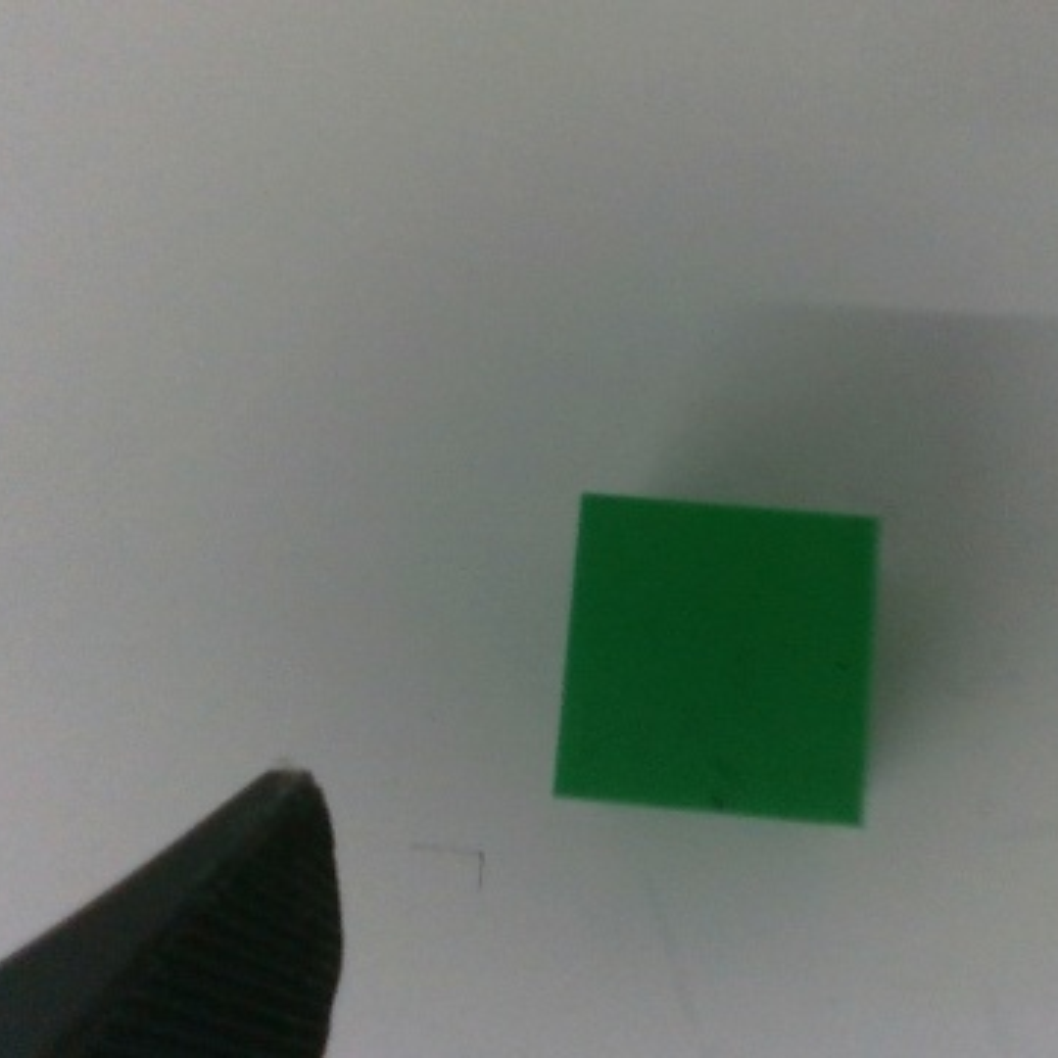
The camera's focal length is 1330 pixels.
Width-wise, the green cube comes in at 49 mm.
